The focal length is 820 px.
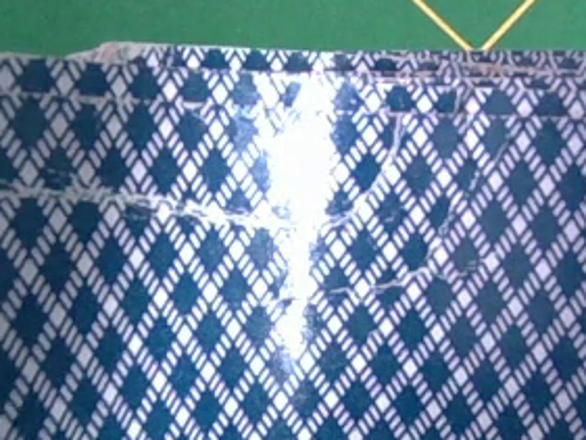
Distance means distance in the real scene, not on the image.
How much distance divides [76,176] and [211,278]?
1.2 cm

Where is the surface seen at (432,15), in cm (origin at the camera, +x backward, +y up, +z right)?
(-22.8, 5.8, 4.0)

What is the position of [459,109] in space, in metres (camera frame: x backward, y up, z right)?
(-0.058, 0.008, 0.012)

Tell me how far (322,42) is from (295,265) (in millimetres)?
182

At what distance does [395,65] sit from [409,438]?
28mm

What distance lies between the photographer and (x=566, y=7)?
0.22 metres

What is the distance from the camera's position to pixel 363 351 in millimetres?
61

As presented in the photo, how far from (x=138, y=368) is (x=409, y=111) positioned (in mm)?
28

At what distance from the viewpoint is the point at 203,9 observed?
9.41 inches

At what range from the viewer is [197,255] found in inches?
2.42

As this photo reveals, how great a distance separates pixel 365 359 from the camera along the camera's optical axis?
0.06 meters

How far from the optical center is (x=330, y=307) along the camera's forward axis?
6.1cm

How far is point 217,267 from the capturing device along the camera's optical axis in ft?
0.20

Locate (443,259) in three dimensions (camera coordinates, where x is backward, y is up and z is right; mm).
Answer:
(-60, -3, 11)

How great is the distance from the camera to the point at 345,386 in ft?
0.20

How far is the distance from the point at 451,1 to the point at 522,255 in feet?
0.60

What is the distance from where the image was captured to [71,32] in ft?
0.81
